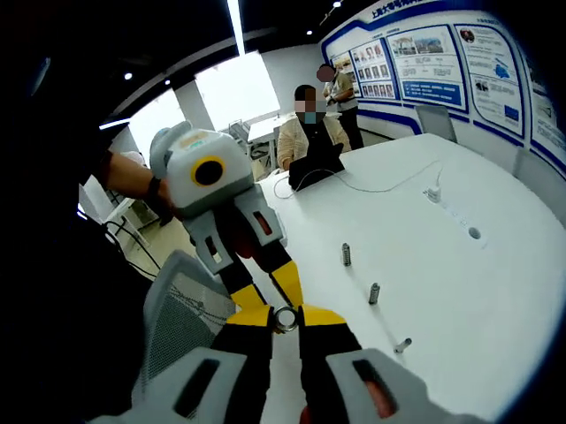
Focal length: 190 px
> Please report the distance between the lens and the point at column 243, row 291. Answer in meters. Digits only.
0.132
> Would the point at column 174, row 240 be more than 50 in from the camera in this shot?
yep
